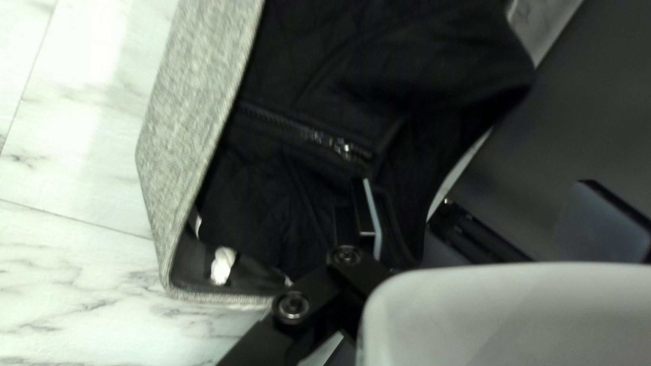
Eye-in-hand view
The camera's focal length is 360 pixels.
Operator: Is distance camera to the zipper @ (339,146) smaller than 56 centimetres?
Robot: yes
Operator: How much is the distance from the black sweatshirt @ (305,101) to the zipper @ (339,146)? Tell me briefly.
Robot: The zipper @ (339,146) lies at a distance from the black sweatshirt @ (305,101) of about 3.5 centimetres.
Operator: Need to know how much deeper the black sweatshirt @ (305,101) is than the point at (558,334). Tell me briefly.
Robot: The depth of the black sweatshirt @ (305,101) exceeds that of the point at (558,334) by 15.8 centimetres.
